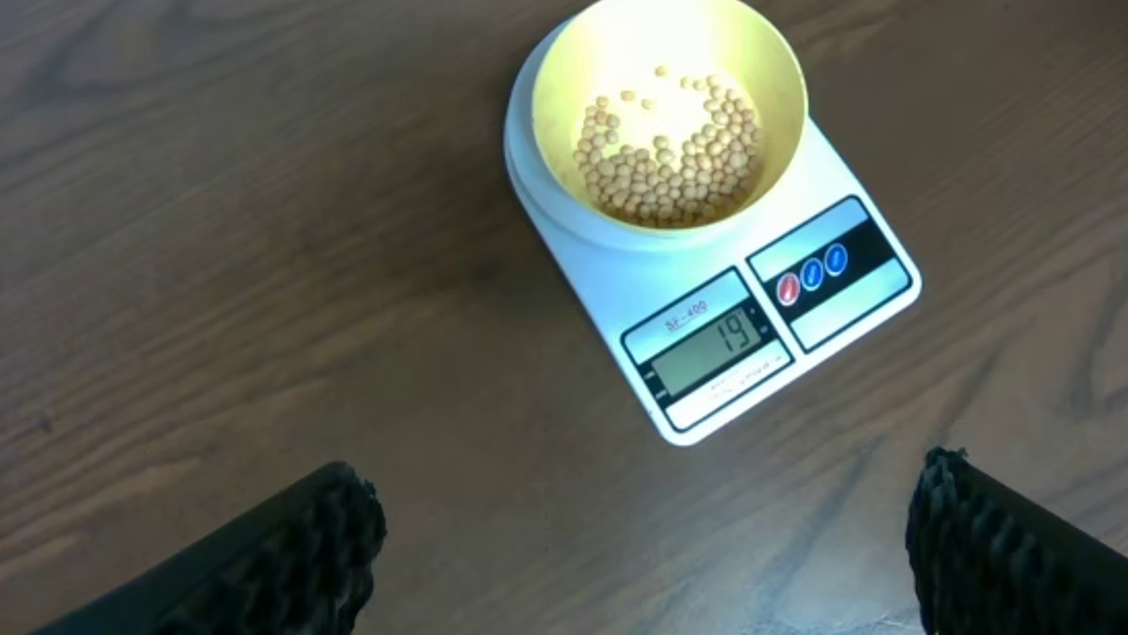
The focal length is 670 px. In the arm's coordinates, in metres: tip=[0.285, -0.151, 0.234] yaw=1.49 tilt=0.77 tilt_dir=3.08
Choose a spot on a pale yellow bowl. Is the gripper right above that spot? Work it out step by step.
Pale yellow bowl: pixel (679, 27)
Spot straight below the gripper: (649, 491)
Error right in the image ≈ 0.013 m
Error up in the image ≈ 0.210 m
Image right, in the arm's axes = (cos(yaw), sin(yaw)) = (cos(1.49), sin(1.49)) = (0.081, 0.997)
Image up, in the arm's axes = (-sin(yaw), cos(yaw)) = (-0.997, 0.081)
Move = error right × image right + error up × image up = 0.013 × (0.081, 0.997) + 0.210 × (-0.997, 0.081) = (-0.208, 0.030) m
Target = tip + move = (0.285, -0.151) + (-0.208, 0.030) = (0.077, -0.121) m
Length of the move = √((-0.208)² + 0.030²) = 0.210 m
Lined up (within 0.02 m)? 0.210 ≥ 0.02, so no
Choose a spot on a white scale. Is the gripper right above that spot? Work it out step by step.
White scale: pixel (726, 308)
Spot straight below the gripper: (649, 491)
Error right in the image ≈ 0.037 m
Error up in the image ≈ 0.085 m
Image right, in the arm's axes = (cos(yaw), sin(yaw)) = (cos(1.49), sin(1.49)) = (0.081, 0.997)
Image up, in the arm's axes = (-sin(yaw), cos(yaw)) = (-0.997, 0.081)
Move = error right × image right + error up × image up = 0.037 × (0.081, 0.997) + 0.085 × (-0.997, 0.081) = (-0.082, 0.044) m
Target = tip + move = (0.285, -0.151) + (-0.082, 0.044) = (0.203, -0.107) m
Length of the move = √((-0.082)² + 0.044²) = 0.093 m
Lined up (within 0.02 m)? 0.093 ≥ 0.02, so no
